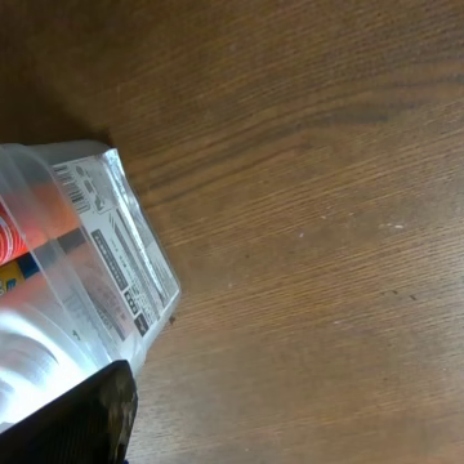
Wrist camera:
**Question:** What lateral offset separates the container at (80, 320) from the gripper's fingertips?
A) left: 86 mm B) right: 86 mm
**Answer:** A)

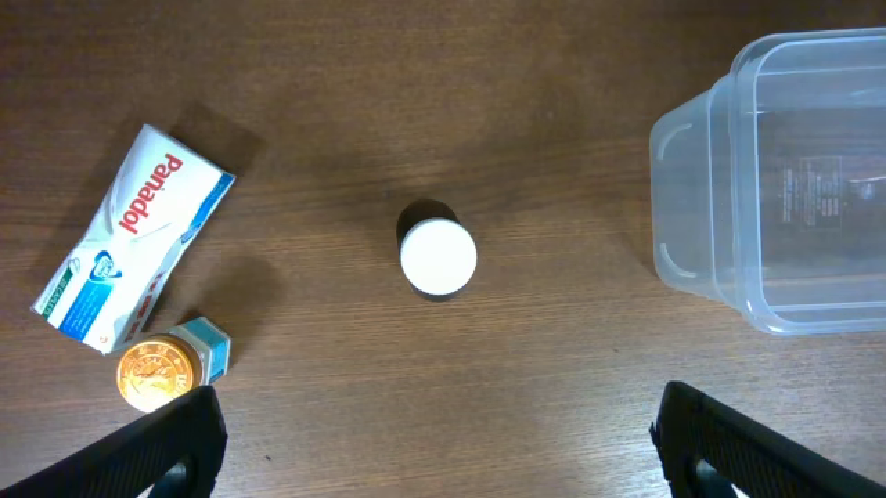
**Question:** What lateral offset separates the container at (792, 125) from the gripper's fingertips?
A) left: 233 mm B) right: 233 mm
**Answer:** B)

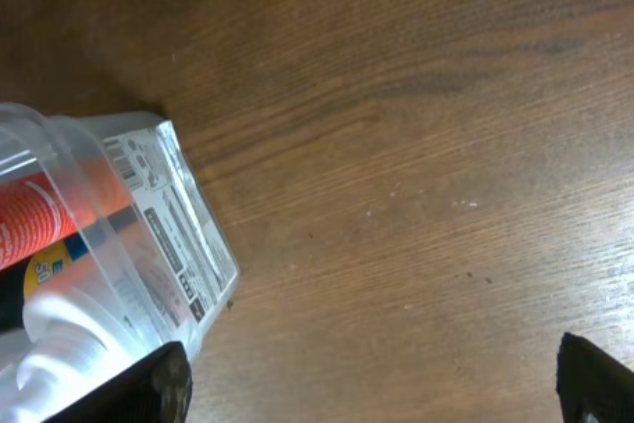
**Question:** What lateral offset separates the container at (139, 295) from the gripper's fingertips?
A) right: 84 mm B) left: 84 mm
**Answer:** B)

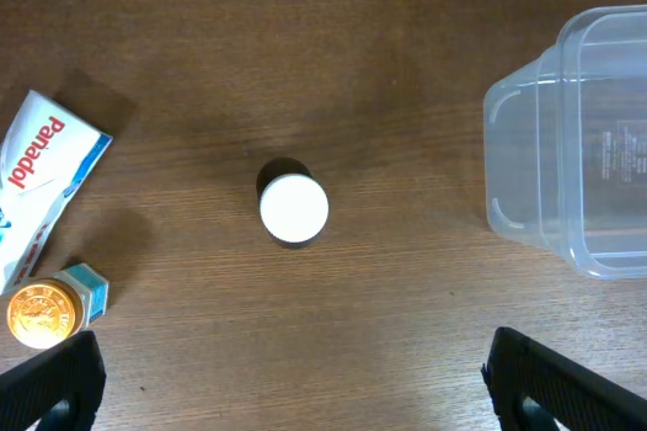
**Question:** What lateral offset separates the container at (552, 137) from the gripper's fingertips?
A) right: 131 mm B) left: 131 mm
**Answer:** A)

